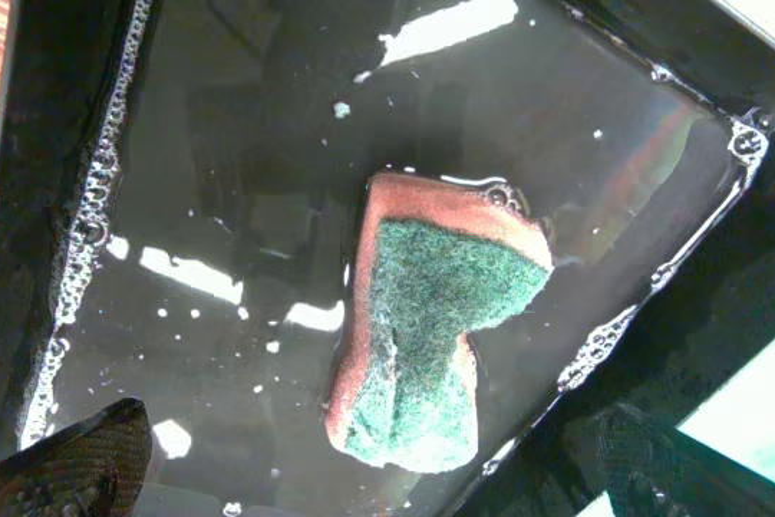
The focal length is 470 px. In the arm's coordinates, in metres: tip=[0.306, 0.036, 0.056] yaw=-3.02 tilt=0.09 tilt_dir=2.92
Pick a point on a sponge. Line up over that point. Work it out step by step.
Sponge: pixel (452, 257)
Where the gripper would land: (360, 306)
Offset right in the image ≈ 0.023 m
Offset up in the image ≈ 0.019 m
Image right, in the arm's axes = (cos(yaw), sin(yaw)) = (cos(-3.02), sin(-3.02)) = (-0.993, -0.121)
Image up, in the arm's axes = (-sin(yaw), cos(yaw)) = (0.121, -0.993)
Move = offset right · image right + offset up · image up = 0.023 · (-0.993, -0.121) + 0.019 · (0.121, -0.993) = (-0.021, -0.022) m
New position = tip + move = (0.306, 0.036) + (-0.021, -0.022) = (0.285, 0.014) m
Distance to move = √((-0.021)² + (-0.022)²) = 0.030 m
Lined up already (within 0.02 m)? 0.030 ≥ 0.02, so no
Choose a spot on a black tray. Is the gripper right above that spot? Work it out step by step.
Black tray: pixel (538, 106)
Where the gripper would land: (360, 306)
Offset right in the image ≈ 0.048 m
Offset up in the image ≈ 0.054 m
Image right, in the arm's axes = (cos(yaw), sin(yaw)) = (cos(-3.02), sin(-3.02)) = (-0.993, -0.121)
Image up, in the arm's axes = (-sin(yaw), cos(yaw)) = (0.121, -0.993)
Move = offset right · image right + offset up · image up = 0.048 · (-0.993, -0.121) + 0.054 · (0.121, -0.993) = (-0.041, -0.059) m
New position = tip + move = (0.306, 0.036) + (-0.041, -0.059) = (0.265, -0.023) m
Distance to move = √((-0.041)² + (-0.059)²) = 0.072 m
Lined up (within 0.02 m)? 0.072 ≥ 0.02, so no
